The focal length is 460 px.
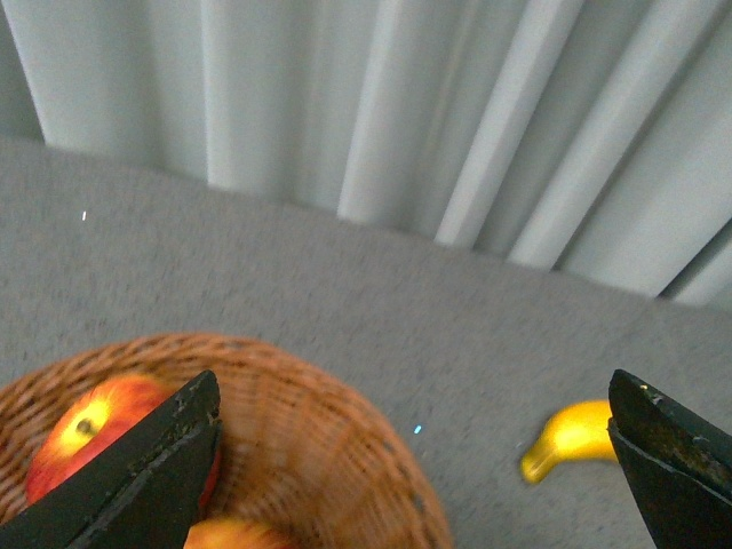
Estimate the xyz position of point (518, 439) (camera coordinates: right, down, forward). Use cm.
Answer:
(10.7, 11.1, 31.7)

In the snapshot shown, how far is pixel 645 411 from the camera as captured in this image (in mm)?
87

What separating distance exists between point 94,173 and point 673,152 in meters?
0.528

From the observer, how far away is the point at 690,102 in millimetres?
372

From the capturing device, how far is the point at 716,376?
40.6cm

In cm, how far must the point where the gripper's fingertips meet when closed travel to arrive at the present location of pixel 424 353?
25.8

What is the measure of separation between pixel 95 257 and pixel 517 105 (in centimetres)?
35.3

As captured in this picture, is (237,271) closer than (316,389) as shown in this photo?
No

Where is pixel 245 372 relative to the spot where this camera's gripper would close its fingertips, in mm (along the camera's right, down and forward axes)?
(-72, 26, 137)

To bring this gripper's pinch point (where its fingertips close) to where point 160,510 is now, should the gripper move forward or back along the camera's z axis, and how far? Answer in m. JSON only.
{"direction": "back", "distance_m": 0.023}

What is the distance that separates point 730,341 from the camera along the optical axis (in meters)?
0.447

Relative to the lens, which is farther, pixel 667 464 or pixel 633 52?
pixel 633 52

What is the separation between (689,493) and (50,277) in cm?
38.8

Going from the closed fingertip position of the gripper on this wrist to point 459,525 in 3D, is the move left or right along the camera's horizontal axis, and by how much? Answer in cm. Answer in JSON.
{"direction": "right", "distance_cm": 4.6}

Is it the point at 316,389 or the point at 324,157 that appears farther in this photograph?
the point at 324,157

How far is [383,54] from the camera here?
1.135 feet

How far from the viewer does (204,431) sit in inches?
3.76

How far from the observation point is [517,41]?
1.086 feet

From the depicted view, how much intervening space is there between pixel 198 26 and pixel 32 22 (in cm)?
13.6

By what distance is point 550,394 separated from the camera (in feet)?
1.158

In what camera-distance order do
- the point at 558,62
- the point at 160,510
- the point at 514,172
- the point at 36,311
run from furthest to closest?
1. the point at 514,172
2. the point at 558,62
3. the point at 36,311
4. the point at 160,510

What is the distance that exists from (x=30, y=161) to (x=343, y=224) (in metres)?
0.301

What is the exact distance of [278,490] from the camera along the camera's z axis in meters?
0.246

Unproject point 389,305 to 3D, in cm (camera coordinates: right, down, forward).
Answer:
(2.0, 2.1, 38.6)

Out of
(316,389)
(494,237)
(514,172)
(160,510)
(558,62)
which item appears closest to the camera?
(160,510)

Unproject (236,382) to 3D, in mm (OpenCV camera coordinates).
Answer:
(-68, 54, 241)

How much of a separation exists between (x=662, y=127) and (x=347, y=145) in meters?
0.278
